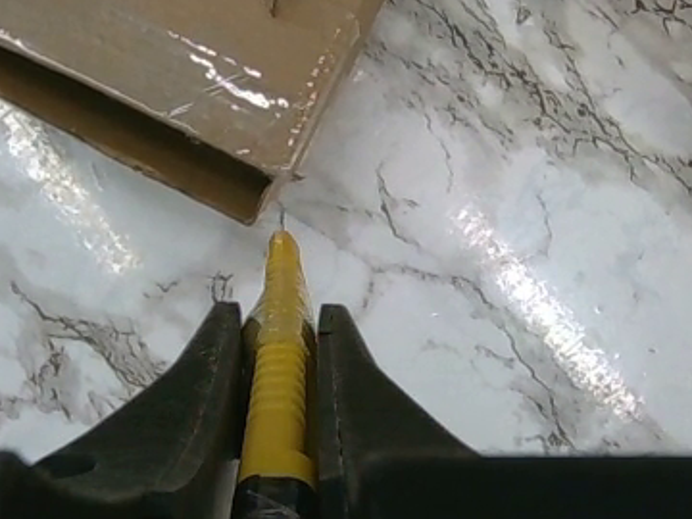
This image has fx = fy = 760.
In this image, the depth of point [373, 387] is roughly ten centimetres.
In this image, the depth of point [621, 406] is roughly twenty-nine centimetres.
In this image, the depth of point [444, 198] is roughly twenty-eight centimetres.
